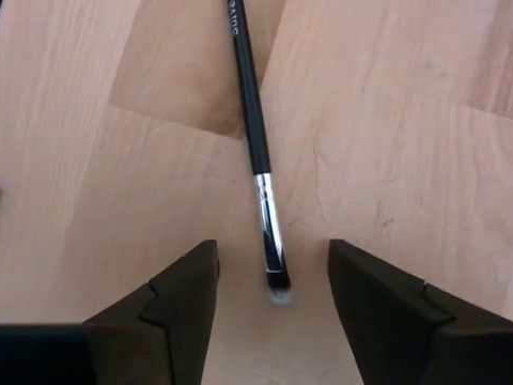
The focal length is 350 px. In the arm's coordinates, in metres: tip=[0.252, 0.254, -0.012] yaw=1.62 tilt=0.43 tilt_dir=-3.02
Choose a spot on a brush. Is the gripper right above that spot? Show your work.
Brush: pixel (257, 160)
Where the gripper would land: (272, 254)
Offset right in the picture: about -0.005 m
Offset up in the picture: about 0.027 m
Picture right, in the arm's axes = (cos(yaw), sin(yaw)) = (cos(1.62), sin(1.62)) = (-0.049, 0.999)
Picture up, in the arm's axes = (-sin(yaw), cos(yaw)) = (-0.999, -0.049)
Move = offset right * picture right + offset up * picture up = -0.005 * (-0.049, 0.999) + 0.027 * (-0.999, -0.049) = (-0.027, -0.006) m
Goal = tip + move = (0.252, 0.254) + (-0.027, -0.006) = (0.225, 0.248) m
Distance to move = sqrt((-0.027)^2 + (-0.006)^2) = 0.028 m
Lined up (within 0.02 m)? 0.028 >= 0.02, so no
